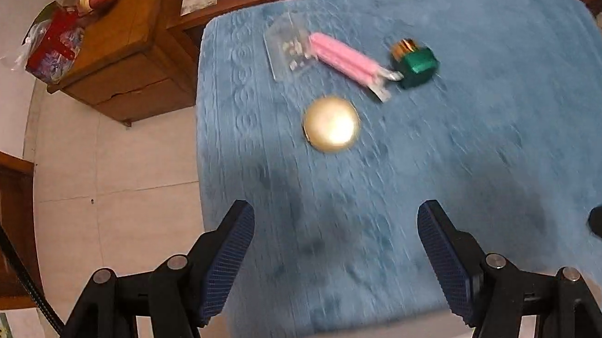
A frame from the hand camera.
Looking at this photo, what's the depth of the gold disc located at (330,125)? 26.8 centimetres from the camera.
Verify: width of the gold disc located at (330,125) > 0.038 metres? yes
